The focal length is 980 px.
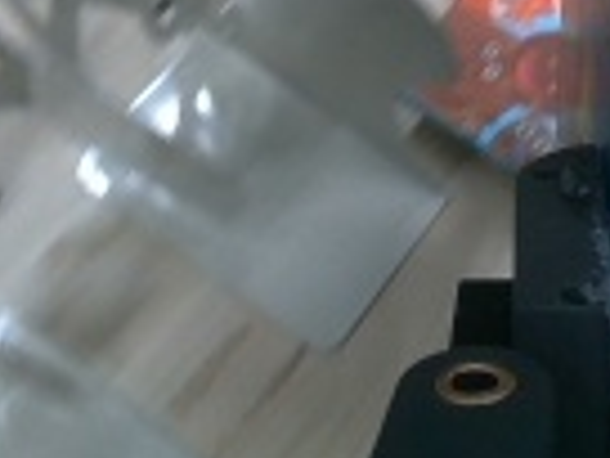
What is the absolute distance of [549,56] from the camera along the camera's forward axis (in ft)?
1.31

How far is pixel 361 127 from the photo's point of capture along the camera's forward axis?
0.42 metres

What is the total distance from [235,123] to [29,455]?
153 mm

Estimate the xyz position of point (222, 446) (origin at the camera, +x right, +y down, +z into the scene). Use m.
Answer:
(-0.030, 0.085, 0.411)

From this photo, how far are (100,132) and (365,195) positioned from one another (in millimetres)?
112

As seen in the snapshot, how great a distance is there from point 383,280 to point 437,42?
0.15 meters

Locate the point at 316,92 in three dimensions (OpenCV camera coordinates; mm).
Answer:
(6, -58, 420)

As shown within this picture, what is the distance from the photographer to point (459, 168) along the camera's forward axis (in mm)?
428

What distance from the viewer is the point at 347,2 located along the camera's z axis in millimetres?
309

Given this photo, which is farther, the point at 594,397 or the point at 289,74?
the point at 289,74

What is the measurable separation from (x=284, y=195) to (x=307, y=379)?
7.8 centimetres

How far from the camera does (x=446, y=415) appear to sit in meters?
0.07

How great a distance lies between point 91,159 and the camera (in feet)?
1.46

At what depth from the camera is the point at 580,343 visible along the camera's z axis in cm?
7.8

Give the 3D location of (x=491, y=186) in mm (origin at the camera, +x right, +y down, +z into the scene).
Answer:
(82, -18, 424)

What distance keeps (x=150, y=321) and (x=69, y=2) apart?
5.19 inches

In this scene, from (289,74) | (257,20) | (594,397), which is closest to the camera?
(594,397)

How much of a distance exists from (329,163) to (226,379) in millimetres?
99

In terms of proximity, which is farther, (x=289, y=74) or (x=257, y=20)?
(x=289, y=74)

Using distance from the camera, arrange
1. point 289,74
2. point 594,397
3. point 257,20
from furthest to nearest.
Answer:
point 289,74 → point 257,20 → point 594,397

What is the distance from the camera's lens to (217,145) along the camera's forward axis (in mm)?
441

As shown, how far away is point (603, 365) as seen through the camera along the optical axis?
0.08 m
